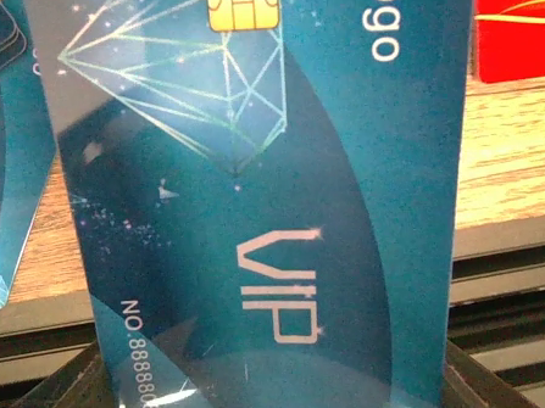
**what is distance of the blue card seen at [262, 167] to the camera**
~65 millimeters

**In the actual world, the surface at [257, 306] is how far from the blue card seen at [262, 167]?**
~23 millimeters

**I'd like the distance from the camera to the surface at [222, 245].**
~70 millimeters

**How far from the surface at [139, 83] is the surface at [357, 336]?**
~50 millimeters

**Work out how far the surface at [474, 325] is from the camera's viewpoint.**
~163 millimeters

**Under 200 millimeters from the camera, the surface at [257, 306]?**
Yes

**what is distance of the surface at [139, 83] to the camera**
~62 millimeters

